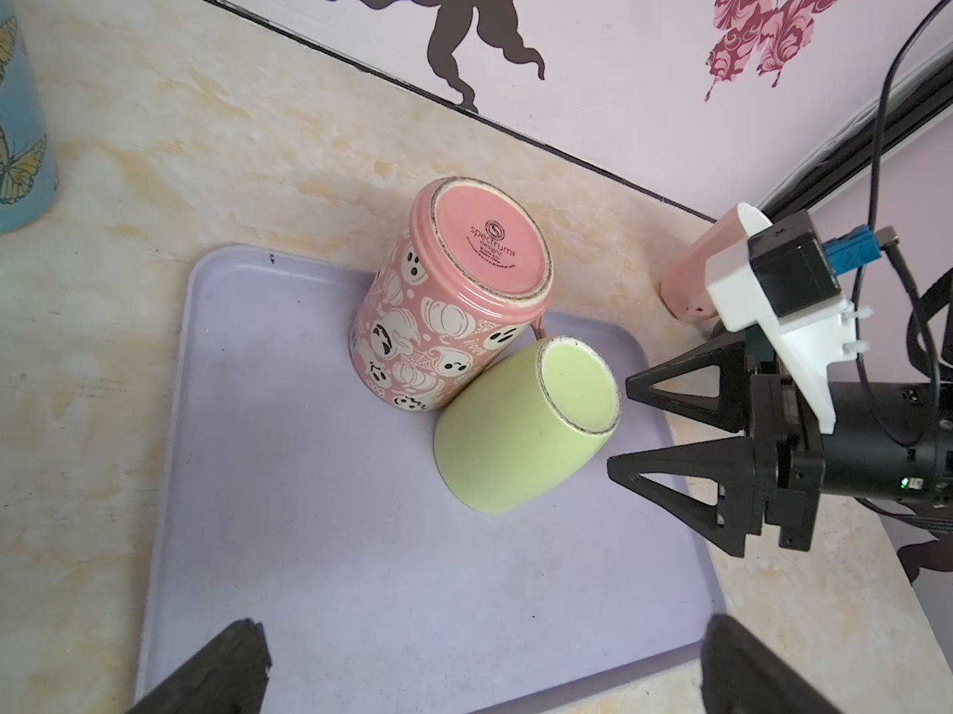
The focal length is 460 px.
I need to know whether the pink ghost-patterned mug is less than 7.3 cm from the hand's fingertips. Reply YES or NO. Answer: NO
